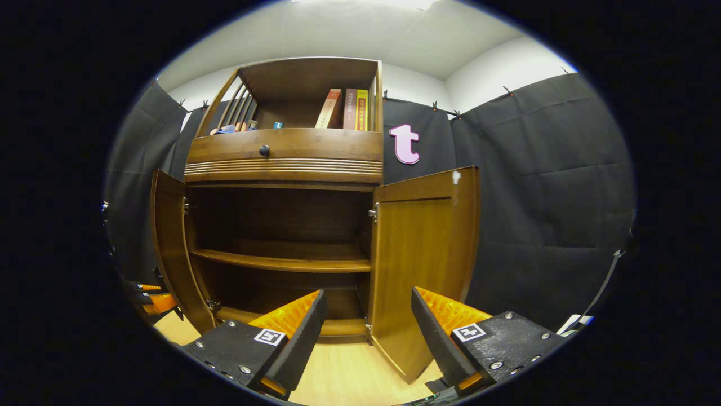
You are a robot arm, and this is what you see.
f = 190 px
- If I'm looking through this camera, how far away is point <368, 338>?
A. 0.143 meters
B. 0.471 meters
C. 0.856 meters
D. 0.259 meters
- B. 0.471 meters
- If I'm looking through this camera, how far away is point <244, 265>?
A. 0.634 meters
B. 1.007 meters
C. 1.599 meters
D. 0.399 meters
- D. 0.399 meters
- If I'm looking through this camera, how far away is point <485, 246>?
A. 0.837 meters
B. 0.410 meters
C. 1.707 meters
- A. 0.837 meters
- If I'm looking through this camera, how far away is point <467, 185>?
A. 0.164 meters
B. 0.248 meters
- A. 0.164 meters
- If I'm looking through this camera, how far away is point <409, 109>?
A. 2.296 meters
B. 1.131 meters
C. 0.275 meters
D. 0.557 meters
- B. 1.131 meters
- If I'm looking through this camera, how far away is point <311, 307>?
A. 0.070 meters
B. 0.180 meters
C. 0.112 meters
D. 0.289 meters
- C. 0.112 meters
